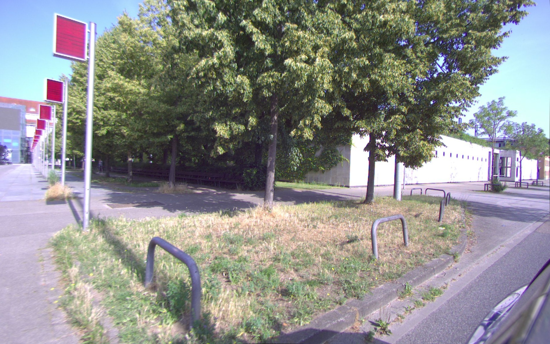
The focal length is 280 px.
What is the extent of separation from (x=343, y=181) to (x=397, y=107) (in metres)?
12.8

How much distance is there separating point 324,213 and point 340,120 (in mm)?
3401

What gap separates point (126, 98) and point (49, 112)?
6.46 meters

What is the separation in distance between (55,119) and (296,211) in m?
13.3

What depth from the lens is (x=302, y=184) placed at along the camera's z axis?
21.3 meters

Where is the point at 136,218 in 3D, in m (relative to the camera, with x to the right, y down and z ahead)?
(-3.25, 1.14, 6.83)

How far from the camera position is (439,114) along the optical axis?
9.73 meters

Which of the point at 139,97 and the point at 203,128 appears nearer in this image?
the point at 203,128

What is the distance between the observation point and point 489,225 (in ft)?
25.7

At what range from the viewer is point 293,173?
2565cm

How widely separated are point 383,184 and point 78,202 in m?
21.8

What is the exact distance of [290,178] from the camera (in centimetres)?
2599

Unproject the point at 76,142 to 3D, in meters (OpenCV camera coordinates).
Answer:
(-15.56, -2.00, 22.72)

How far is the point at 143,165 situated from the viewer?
29204 mm

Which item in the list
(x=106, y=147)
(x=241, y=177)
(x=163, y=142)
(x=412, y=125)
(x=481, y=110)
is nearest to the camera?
(x=412, y=125)

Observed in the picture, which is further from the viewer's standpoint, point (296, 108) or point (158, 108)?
point (158, 108)

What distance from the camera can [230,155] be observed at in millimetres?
19442

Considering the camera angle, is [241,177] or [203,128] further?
[241,177]

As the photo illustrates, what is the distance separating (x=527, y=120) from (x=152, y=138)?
38.6m

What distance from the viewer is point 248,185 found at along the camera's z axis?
15.1m

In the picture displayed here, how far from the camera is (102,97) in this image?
16.1 m

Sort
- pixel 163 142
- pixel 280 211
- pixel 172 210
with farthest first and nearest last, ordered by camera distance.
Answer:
pixel 163 142, pixel 172 210, pixel 280 211

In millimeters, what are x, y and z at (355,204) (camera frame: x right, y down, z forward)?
(3116, 1269, 10508)
